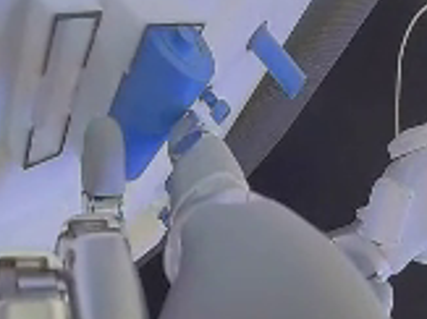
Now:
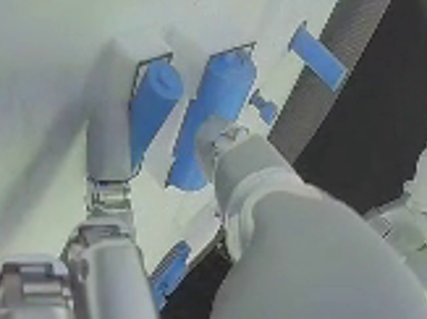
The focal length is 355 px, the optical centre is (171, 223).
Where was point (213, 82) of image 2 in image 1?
[151, 59]
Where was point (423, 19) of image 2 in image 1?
[389, 49]
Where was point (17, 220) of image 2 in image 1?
out of view
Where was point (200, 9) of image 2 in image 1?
out of view
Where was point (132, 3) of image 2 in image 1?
out of view
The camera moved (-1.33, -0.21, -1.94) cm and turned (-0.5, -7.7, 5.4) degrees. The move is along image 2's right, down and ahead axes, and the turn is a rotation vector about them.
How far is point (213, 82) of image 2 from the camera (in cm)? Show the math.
In image 1: (151, 59)
Lens distortion: too large to triangulate
Depth by eye ≈ 14.1 cm
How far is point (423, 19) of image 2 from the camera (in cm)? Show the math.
In image 1: (389, 49)
Lens distortion: too large to triangulate
Depth by eye ≈ 57.1 cm
